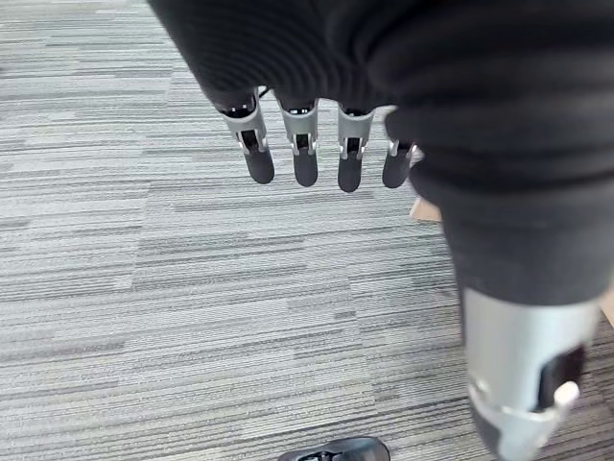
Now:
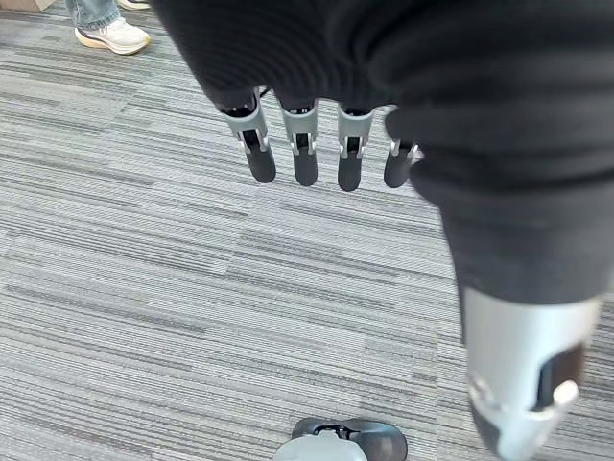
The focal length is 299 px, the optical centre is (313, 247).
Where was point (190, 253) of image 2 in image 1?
[87, 278]
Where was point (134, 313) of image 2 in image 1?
[41, 352]
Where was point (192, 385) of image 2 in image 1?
[123, 398]
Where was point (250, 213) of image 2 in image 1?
[144, 224]
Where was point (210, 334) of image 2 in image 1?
[130, 346]
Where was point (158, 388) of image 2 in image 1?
[87, 413]
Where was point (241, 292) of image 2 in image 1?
[153, 298]
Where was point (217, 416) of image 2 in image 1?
[157, 416]
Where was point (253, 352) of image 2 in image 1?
[180, 348]
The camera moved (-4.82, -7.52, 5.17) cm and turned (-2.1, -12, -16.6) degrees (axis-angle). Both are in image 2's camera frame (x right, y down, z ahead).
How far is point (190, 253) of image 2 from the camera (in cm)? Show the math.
In image 1: (87, 278)
Lens distortion: small
Corrected for the turn = (87, 278) rotated by (2.1, 12, 16.6) degrees = (174, 214)
Shift in y = 214 - 253 = -39 px
Pixels from centre = 214 - 247 = -33 px
Depth = (focal length * move down - pixels from centre * move ahead) / shift = (299 * (-7.52) - (-33) * 5.17) / (-39) = (-2248.48 - (-170.61)) / (-39) = -2077.87 / (-39) = 53.3 cm
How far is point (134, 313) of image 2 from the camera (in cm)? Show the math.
In image 1: (41, 352)
Lens distortion: small
Corrected for the turn = (41, 352) rotated by (2.1, 12, 16.6) degrees = (126, 264)
Shift in y = 264 - 313 = -49 px
Pixels from centre = 264 - 247 = 17 px
Depth = (focal length * move down - pixels from centre * move ahead) / shift = (299 * (-7.52) - 17 * 5.17) / (-49) = (-2248.48 - 87.89) / (-49) = -2336.37 / (-49) = 47.7 cm
